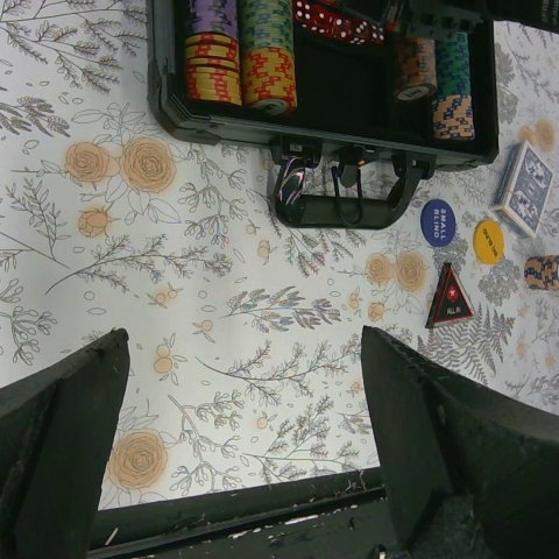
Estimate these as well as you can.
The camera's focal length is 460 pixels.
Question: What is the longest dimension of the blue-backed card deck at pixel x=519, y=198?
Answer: 90 mm

